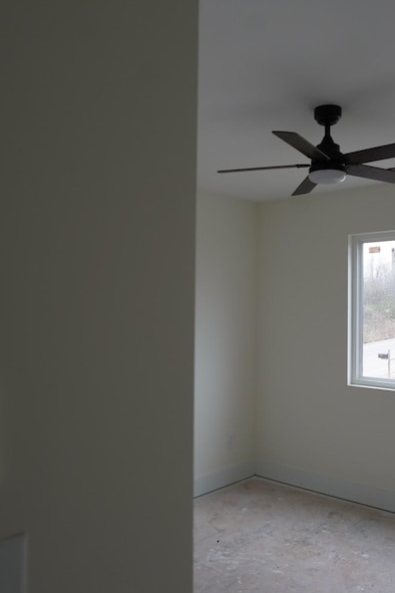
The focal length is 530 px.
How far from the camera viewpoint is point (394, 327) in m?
4.34

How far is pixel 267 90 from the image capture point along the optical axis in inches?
102

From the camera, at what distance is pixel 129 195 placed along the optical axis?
86 centimetres

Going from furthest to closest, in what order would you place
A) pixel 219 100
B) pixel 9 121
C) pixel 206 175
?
pixel 206 175, pixel 219 100, pixel 9 121

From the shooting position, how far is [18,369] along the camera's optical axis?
2.35ft

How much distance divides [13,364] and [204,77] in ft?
6.81

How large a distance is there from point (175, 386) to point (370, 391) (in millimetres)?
3731

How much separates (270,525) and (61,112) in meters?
3.80

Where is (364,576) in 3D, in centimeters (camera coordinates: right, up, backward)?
(101, -169, -317)

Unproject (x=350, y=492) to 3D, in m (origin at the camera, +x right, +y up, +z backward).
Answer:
(1.28, -1.63, -4.38)

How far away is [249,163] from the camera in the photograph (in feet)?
12.7

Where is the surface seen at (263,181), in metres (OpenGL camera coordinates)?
(0.52, 0.91, -4.19)

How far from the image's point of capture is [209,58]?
227 centimetres

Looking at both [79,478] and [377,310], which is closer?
[79,478]

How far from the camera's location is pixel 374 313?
14.7ft

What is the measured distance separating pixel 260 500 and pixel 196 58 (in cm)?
411

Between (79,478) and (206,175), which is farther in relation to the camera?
(206,175)

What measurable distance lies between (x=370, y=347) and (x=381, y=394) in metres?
0.43

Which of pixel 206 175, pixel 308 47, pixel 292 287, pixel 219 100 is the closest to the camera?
pixel 308 47

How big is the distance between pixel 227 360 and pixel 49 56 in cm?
425

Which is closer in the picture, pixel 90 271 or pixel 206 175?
pixel 90 271

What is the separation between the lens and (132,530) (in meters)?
0.86

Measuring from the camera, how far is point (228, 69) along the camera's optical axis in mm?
2368
